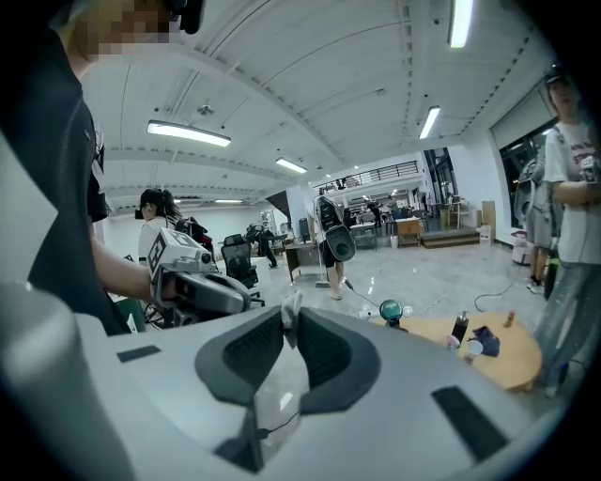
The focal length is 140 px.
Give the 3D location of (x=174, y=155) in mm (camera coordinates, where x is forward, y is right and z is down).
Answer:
(1632, -1917, -1337)

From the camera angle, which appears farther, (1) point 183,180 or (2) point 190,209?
(2) point 190,209

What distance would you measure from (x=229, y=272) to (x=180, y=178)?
278.0cm

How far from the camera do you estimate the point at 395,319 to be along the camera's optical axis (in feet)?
1.414

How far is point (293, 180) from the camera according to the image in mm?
4594

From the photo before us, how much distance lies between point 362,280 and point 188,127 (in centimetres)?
331.6

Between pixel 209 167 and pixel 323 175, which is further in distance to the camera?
pixel 323 175

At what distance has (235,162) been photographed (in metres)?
2.918

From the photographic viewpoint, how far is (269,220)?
15.918ft

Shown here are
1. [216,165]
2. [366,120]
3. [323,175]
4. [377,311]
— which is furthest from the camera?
[323,175]

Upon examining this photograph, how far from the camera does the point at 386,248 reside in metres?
3.585

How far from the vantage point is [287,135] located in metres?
2.324

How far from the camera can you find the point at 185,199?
370.5 cm

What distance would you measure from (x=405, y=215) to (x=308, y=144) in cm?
335.2

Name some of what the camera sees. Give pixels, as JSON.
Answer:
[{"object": "small white tea bag", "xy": [293, 303]}]

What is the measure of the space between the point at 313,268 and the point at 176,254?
2.785 meters

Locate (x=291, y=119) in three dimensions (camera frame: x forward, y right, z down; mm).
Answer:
(1748, -58, -1795)

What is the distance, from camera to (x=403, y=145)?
284.5 centimetres
